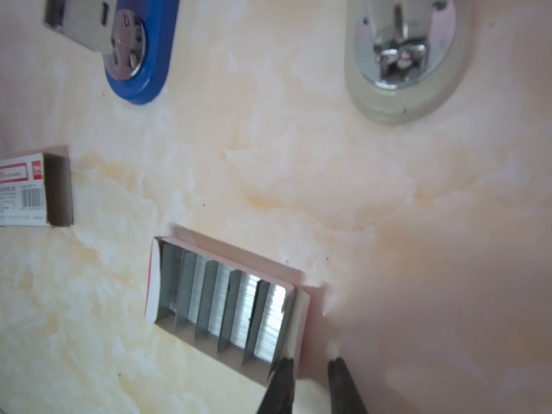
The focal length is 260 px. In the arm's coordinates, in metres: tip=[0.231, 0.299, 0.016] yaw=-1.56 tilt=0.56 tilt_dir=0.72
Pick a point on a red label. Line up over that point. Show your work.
Red label: pixel (35, 163)
Going straight down, the gripper lands at: (315, 360)
Gap right in the picture ≈ -0.168 m
Gap up in the picture ≈ 0.083 m
Picture right, in the arm's axes = (cos(yaw), sin(yaw)) = (cos(-1.56), sin(-1.56)) = (0.011, -1.000)
Picture up, in the arm's axes = (-sin(yaw), cos(yaw)) = (1.000, 0.011)
Move = gap right × picture right + gap up × picture up = -0.168 × (0.011, -1.000) + 0.083 × (1.000, 0.011) = (0.081, 0.169) m
New position = tip + move = (0.231, 0.299) + (0.081, 0.169) = (0.312, 0.468) m
Length of the move = √(0.081² + 0.169²) = 0.187 m
Lined up to begin with (within 0.02 m)? 0.187 ≥ 0.02, so no
